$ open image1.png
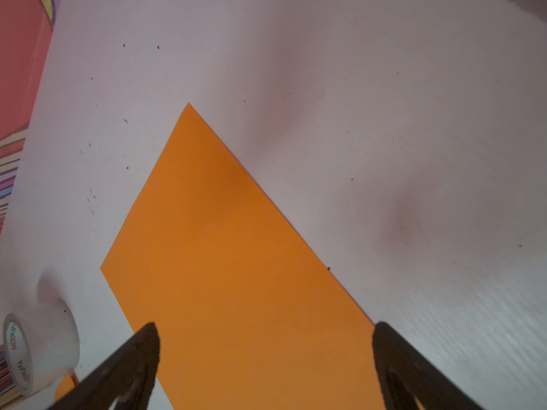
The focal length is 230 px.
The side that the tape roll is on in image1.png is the left.
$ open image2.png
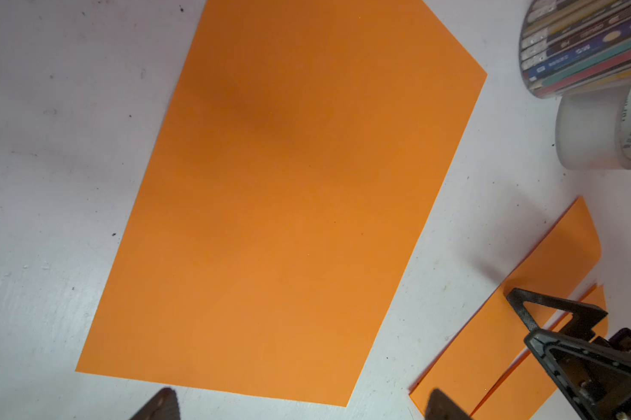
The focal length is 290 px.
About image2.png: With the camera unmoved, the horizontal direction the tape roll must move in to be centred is left.
